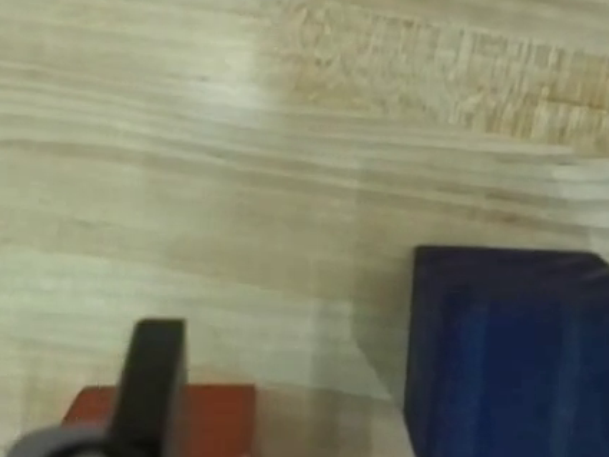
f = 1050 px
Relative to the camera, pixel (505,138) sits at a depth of 282 mm.
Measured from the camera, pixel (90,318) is 293 mm away.
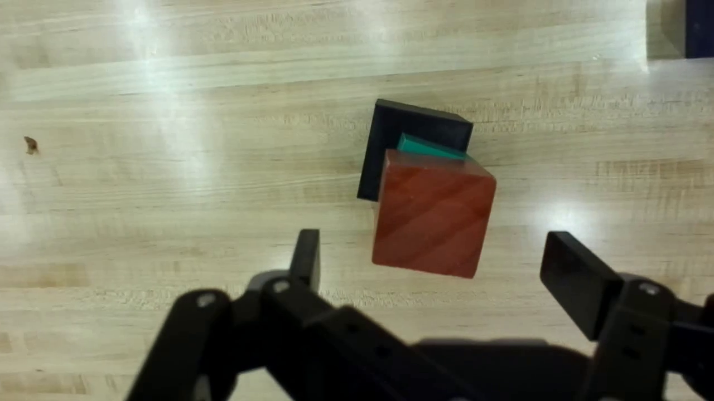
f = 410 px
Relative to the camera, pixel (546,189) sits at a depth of 341 mm.
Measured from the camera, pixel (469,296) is 374 mm away.
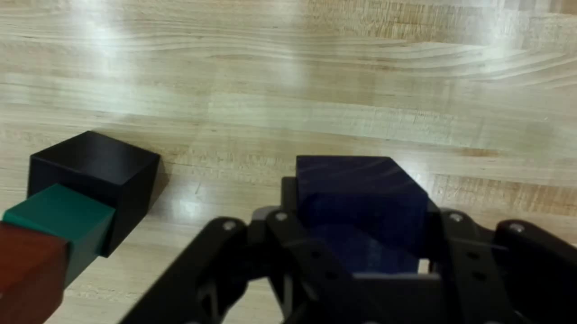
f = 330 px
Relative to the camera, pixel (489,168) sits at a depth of 280 mm.
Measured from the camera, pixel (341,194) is 128 mm away.
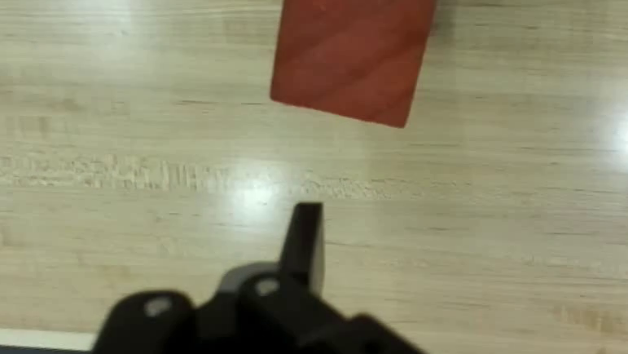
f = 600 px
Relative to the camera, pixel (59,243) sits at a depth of 467 mm.
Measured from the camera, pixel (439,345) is 449 mm away.
